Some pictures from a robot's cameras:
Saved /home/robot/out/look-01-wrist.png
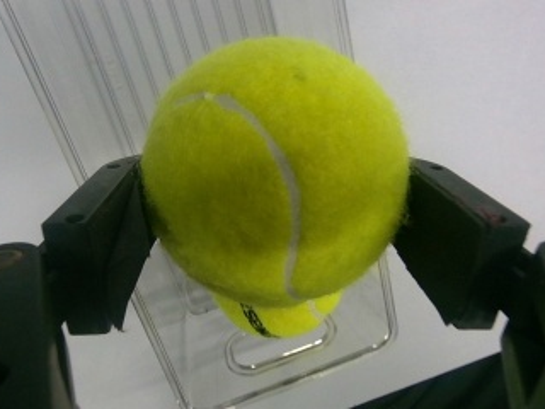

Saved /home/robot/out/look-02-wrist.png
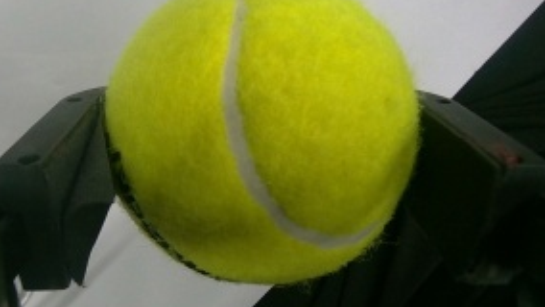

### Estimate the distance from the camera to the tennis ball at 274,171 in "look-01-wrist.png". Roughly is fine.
8 cm

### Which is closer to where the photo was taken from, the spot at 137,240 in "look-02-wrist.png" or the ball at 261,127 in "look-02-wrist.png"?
the ball at 261,127 in "look-02-wrist.png"

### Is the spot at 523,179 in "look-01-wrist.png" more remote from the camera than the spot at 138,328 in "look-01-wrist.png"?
yes

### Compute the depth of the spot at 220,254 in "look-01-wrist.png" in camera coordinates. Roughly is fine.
9 cm

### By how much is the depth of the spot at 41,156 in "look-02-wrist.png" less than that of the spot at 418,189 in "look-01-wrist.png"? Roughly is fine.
3 cm

